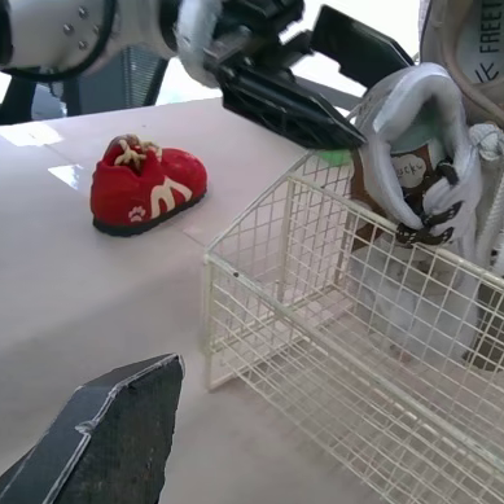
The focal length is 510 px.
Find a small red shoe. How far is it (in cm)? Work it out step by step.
Pixel: (144, 184)
Edges: (93, 176), (189, 205)
Size in pixels = √((189 − 93)² + (205 − 176)²) = 100 px
True size ≈ 9.0 cm
Distance = focal length × true size / size in pixels = 510 × 9.0 / 100 = 45.9 cm
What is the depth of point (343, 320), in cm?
41.3
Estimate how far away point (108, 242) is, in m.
0.458
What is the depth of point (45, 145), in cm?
58.7
